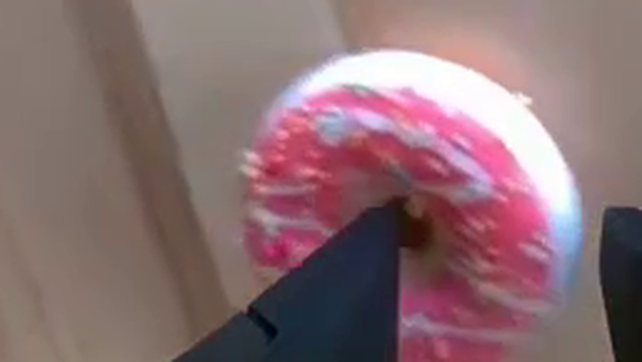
Is the point at (193, 143) in front of the pink sprinkled donut @ (420, 228), as seen from the camera? (yes/no)
no
Which is closer: the point at (573, 213), the point at (216, 173)? Answer in a sentence.
The point at (573, 213) is nearer.
Between the point at (445, 210) and the point at (221, 315), which is further from where the shot was taken? Answer in a sentence.
It would be the point at (221, 315).
the depth at the point at (638, 278)? (Unit: centimeters) A rough figure will do. Answer in a sentence.
I'd estimate 9 cm.
